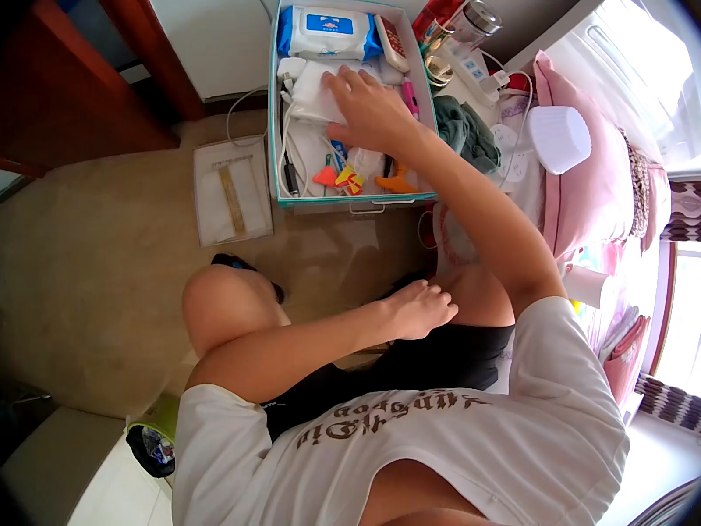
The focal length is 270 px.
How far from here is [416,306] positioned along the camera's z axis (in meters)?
0.372

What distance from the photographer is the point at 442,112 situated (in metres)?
0.379

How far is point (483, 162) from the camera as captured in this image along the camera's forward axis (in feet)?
1.277

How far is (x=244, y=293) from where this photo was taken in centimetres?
32.2

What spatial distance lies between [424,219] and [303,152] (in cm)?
54.1

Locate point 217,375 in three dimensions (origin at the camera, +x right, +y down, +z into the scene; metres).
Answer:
(-0.158, 0.134, 0.273)

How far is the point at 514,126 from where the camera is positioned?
462 millimetres

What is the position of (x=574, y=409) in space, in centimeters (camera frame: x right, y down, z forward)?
(21.5, 14.2, 16.1)

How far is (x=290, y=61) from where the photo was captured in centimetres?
32.6

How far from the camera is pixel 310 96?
0.332 meters

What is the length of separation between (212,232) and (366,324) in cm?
64.5

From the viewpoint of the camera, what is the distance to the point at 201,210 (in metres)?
0.754

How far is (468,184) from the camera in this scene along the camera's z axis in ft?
0.900

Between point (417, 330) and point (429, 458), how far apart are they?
0.204 m

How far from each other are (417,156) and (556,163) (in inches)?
9.80

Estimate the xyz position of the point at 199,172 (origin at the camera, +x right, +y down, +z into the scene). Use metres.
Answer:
(-0.501, -0.297, 0.751)

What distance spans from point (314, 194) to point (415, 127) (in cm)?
17.0

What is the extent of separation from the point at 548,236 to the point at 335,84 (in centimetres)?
49.8
